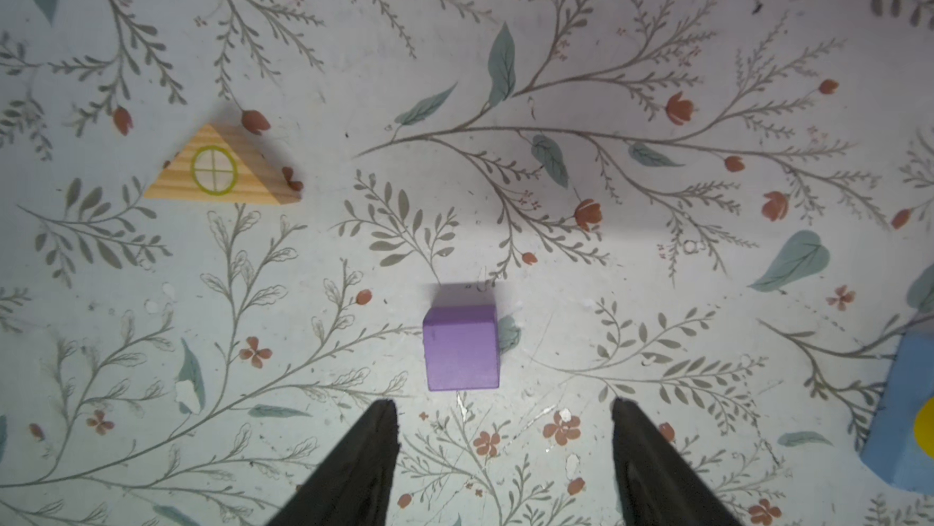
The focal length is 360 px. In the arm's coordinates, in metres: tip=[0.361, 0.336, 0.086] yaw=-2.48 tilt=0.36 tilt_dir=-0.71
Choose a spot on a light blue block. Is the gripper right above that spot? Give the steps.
Light blue block: pixel (898, 417)
Spot straight below the gripper: (511, 323)
Offset right in the image ≈ 0.167 m
Offset up in the image ≈ -0.035 m
Image right, in the arm's axes = (cos(yaw), sin(yaw)) = (cos(-2.48), sin(-2.48)) = (-0.789, -0.614)
Image up, in the arm's axes = (-sin(yaw), cos(yaw)) = (0.614, -0.789)
Move = offset right · image right + offset up · image up = 0.167 · (-0.789, -0.614) + (-0.035) · (0.614, -0.789) = (-0.153, -0.075) m
New position = tip + move = (0.361, 0.336) + (-0.153, -0.075) = (0.208, 0.261) m
Length of the move = √((-0.153)² + (-0.075)²) = 0.170 m
Lined up (within 0.02 m)? 0.170 ≥ 0.02, so no
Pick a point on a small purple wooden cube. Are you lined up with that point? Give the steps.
Small purple wooden cube: pixel (462, 348)
Spot straight below the gripper: (511, 323)
Offset right in the image ≈ -0.019 m
Offset up in the image ≈ -0.005 m
Image right, in the arm's axes = (cos(yaw), sin(yaw)) = (cos(-2.48), sin(-2.48)) = (-0.789, -0.614)
Image up, in the arm's axes = (-sin(yaw), cos(yaw)) = (0.614, -0.789)
Move = offset right · image right + offset up · image up = -0.019 · (-0.789, -0.614) + (-0.005) · (0.614, -0.789) = (0.012, 0.016) m
New position = tip + move = (0.361, 0.336) + (0.012, 0.016) = (0.373, 0.352) m
Length of the move = √(0.012² + 0.016²) = 0.02000 m
Lined up (within 0.02 m)? 0.02000 ≥ 0.02, so no
